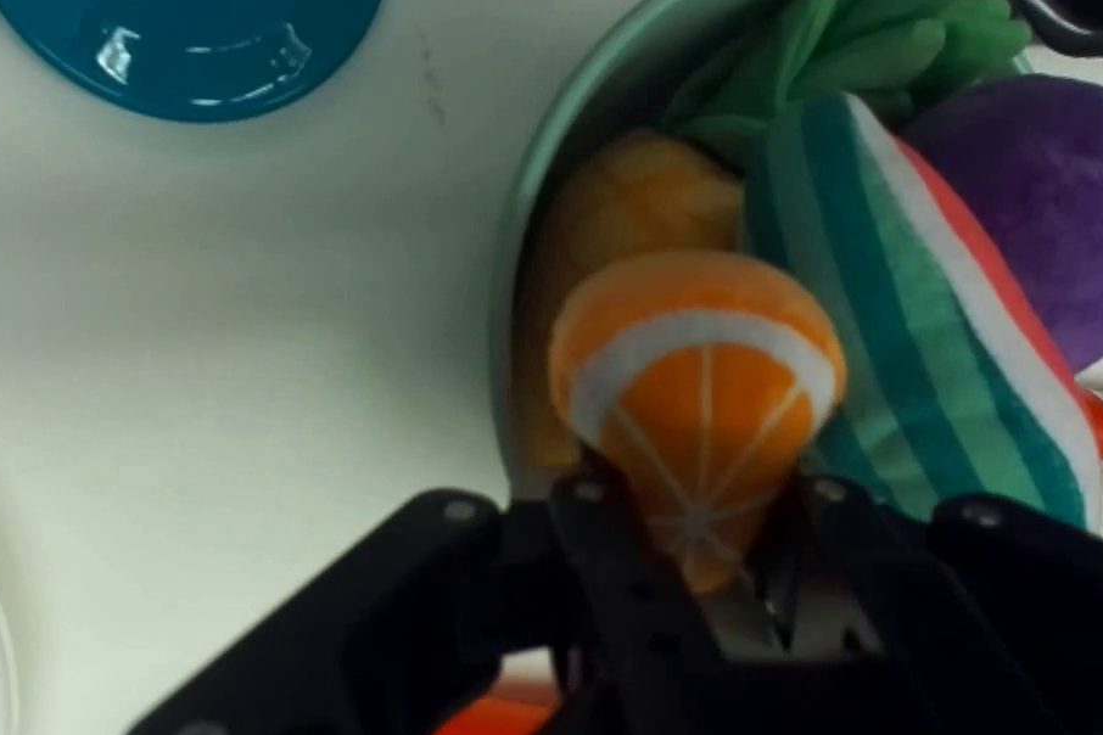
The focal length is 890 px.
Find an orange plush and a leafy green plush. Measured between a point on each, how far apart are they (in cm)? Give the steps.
Orange plush: pixel (696, 376), depth ≈ 13.1 cm
Leafy green plush: pixel (879, 41), depth ≈ 19.2 cm
Offset in the image plane ≈ 8.8 cm
Depth offset = 19.2 - 13.1 = 6.1 cm
Straight-line distance = sqrt(offset in the image plane^2 + depth offset^2) = sqrt(8.8^2 + 6.1^2) = 10.7 cm
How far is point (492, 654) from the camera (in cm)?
12.2
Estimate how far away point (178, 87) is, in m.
0.220
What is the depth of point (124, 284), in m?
0.225
